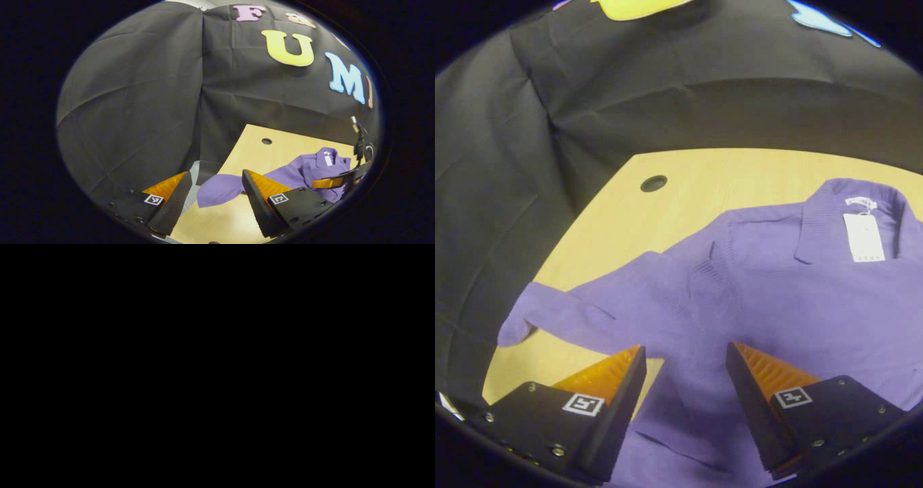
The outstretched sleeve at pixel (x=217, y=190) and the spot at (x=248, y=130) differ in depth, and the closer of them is the outstretched sleeve at pixel (x=217, y=190).
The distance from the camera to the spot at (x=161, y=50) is 16.7 in.
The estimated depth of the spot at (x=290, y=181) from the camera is 11.7 in.
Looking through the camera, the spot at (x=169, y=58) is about 19.6 in away.
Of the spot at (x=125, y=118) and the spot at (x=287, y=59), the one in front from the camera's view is the spot at (x=125, y=118).
